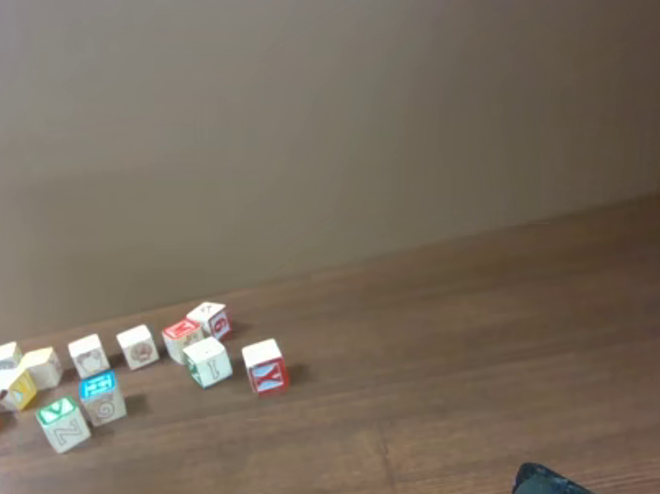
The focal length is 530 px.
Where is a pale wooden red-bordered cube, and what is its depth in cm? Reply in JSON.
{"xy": [264, 360], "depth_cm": 43.2}
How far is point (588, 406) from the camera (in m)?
0.340
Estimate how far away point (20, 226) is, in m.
0.605
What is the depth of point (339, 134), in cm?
57.5
